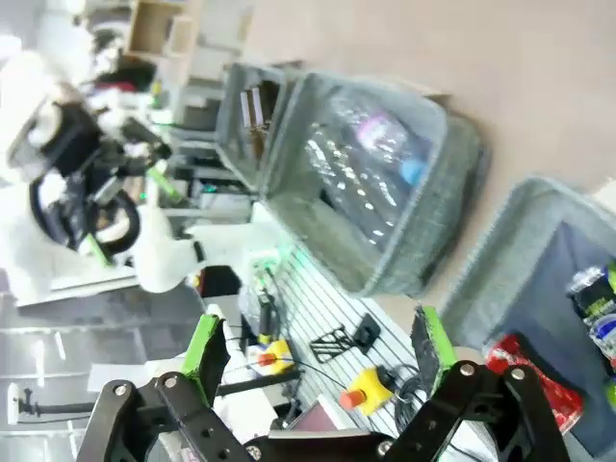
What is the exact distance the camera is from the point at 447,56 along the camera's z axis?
37.9 centimetres

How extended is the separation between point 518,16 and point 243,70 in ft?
2.04

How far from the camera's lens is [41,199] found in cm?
32.5

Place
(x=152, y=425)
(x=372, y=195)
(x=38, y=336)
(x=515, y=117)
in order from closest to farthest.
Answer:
(x=152, y=425), (x=515, y=117), (x=372, y=195), (x=38, y=336)

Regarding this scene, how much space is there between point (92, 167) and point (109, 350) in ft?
12.32

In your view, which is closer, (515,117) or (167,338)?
(515,117)

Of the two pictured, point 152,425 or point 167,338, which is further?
point 167,338

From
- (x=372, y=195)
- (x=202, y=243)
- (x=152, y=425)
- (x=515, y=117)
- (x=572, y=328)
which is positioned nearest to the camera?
(x=152, y=425)

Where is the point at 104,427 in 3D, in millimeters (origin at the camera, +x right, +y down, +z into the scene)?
(-54, 51, 73)

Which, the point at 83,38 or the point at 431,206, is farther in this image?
the point at 83,38

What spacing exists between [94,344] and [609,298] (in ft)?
13.30

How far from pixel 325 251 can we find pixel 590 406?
37.0 centimetres

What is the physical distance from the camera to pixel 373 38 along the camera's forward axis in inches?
18.86

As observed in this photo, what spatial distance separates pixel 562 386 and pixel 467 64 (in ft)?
1.24

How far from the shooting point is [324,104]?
527mm

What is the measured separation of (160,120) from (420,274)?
2.22m

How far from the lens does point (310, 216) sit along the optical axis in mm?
547

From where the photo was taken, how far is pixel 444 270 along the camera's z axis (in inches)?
15.95

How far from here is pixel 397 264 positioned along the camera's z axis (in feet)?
1.14

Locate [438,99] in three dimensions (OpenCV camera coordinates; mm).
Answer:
(158, -169, 387)

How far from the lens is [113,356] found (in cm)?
322.3

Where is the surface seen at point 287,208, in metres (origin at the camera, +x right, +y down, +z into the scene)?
(-0.033, -0.046, 0.539)

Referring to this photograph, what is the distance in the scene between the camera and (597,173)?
0.814 feet
